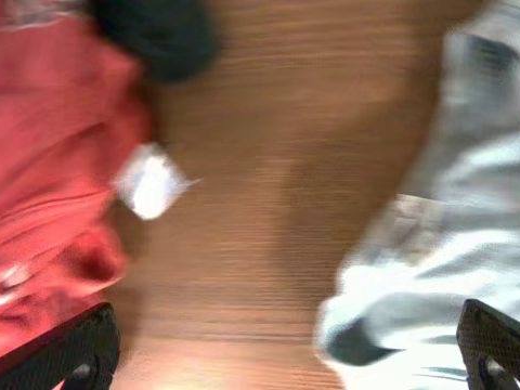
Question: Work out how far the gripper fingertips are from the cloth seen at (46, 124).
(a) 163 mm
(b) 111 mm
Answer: a

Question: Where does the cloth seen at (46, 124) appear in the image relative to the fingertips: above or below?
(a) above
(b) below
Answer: a

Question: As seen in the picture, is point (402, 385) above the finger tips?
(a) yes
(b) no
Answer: b

